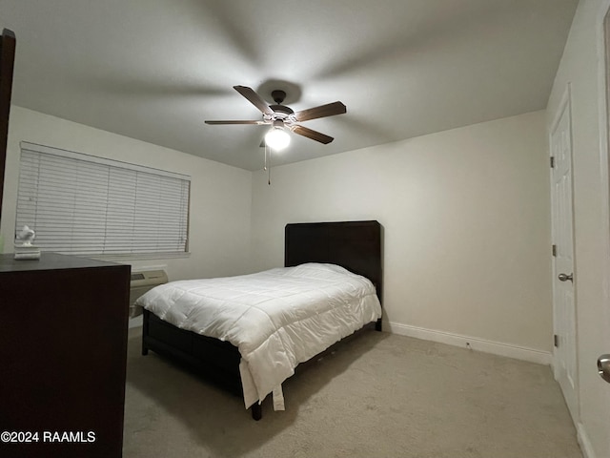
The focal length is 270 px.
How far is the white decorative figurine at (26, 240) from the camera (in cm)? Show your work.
Opposite edges: (26, 225), (26, 260)
Physical span ≈ 14.7 cm
Span in the image = 260 − 225 = 35 px
Distance = focal length × physical span / span in the image = 270 × 14.7 / 35 = 113.4 cm
